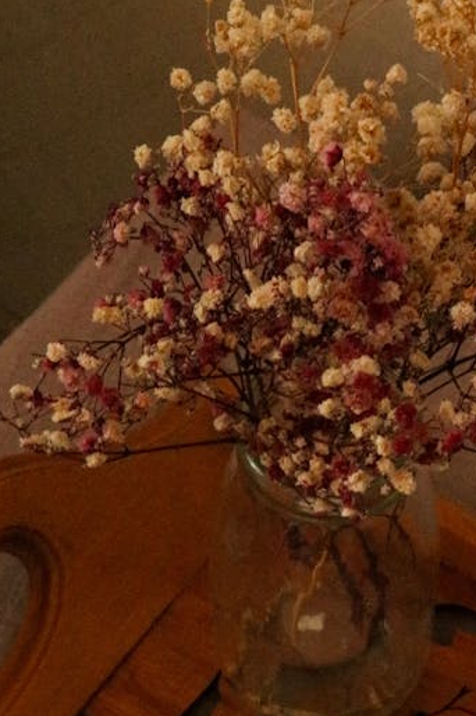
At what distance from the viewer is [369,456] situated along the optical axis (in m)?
0.56

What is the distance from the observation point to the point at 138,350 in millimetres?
892

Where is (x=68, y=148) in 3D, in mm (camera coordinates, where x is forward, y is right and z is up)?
(1297, -131, 161)

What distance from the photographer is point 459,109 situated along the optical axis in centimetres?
55

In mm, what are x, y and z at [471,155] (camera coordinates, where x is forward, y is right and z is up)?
(575, 80, 69)

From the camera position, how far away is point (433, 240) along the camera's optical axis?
1.73 ft

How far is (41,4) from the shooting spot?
1214 millimetres

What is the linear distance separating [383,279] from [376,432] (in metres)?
0.06

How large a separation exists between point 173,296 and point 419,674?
24 cm

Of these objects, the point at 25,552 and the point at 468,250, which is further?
the point at 25,552

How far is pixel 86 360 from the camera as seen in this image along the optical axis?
55cm

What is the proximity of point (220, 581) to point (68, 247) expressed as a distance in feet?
2.38

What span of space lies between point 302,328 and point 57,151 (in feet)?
2.65

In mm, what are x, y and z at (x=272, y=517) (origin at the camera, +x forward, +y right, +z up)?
(646, 13, -63)

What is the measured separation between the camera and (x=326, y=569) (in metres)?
0.67

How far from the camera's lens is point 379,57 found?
3.39ft

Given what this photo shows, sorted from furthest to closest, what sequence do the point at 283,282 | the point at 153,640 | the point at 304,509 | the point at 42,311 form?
the point at 42,311
the point at 153,640
the point at 304,509
the point at 283,282

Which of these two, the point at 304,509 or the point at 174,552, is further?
the point at 174,552

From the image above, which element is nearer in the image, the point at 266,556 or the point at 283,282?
the point at 283,282

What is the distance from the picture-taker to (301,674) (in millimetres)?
701

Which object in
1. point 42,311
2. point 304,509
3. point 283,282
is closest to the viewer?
point 283,282

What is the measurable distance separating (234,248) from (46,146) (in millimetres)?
779

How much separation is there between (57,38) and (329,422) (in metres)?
0.72
